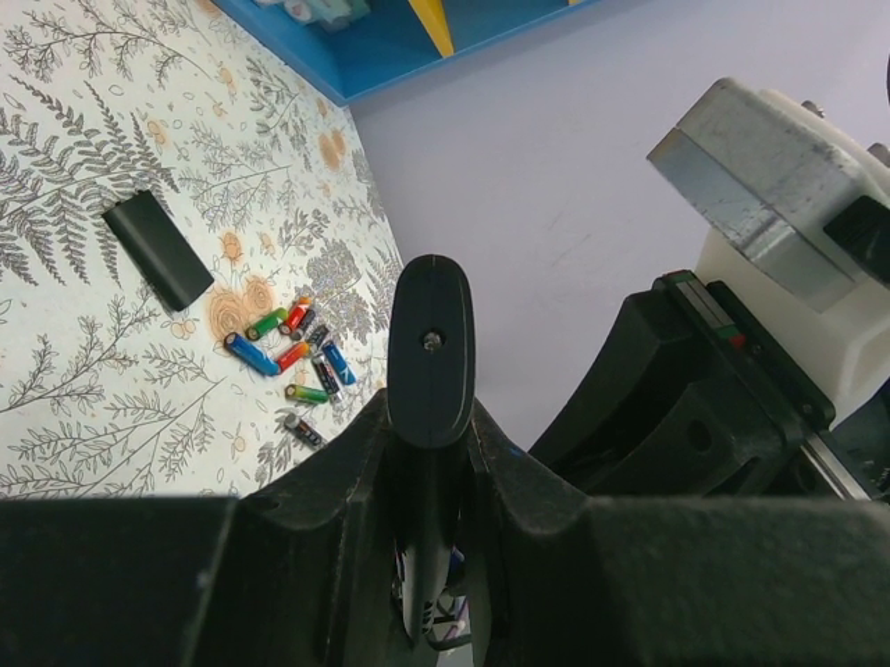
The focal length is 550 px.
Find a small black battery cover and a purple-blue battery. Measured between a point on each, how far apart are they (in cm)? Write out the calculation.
Small black battery cover: pixel (159, 249), depth ≈ 29.2 cm
Purple-blue battery: pixel (335, 357), depth ≈ 45.1 cm
Difference across the image ≈ 9.3 cm
Depth difference = 45.1 − 29.2 = 15.9 cm
Straight-line distance = √(difference across the image² + depth difference²) = √(9.3² + 15.9²) = 18.4 cm
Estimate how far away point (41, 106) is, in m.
0.25
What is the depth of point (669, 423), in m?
0.14
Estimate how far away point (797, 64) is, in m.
0.58
